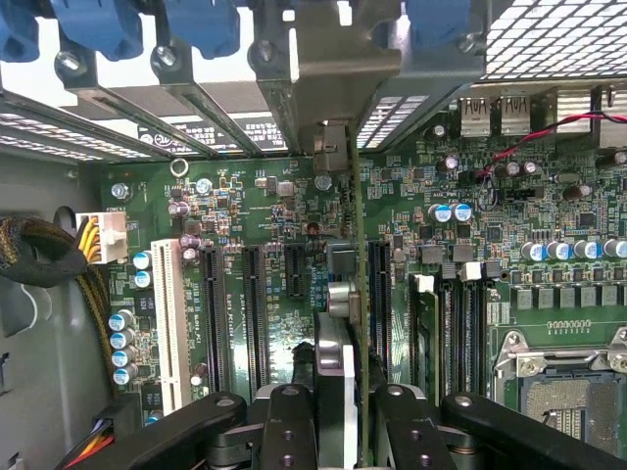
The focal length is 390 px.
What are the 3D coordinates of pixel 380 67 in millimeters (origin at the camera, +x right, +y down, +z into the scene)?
(14, -35, 79)

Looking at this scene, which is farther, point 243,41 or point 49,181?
point 49,181

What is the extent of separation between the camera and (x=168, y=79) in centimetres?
8.1

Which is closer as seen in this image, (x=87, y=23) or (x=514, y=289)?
(x=87, y=23)

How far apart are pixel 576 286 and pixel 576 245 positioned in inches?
0.81

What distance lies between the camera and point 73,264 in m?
0.149

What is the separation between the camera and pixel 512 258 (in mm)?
190

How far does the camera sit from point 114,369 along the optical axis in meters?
0.196

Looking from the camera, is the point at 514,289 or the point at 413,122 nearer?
the point at 413,122

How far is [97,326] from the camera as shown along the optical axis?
190mm

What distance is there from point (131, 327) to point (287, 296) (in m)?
0.080

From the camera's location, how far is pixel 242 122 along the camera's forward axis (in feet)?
0.401

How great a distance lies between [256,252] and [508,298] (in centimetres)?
12.7

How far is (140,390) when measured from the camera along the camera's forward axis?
19.4cm

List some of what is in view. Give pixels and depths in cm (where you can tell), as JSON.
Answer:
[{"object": "gpu", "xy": [355, 294]}, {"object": "green board", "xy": [255, 225], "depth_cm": 19.0}]

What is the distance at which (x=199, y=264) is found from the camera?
19.1cm

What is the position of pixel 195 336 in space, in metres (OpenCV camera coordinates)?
(-0.059, 0.049, 0.193)
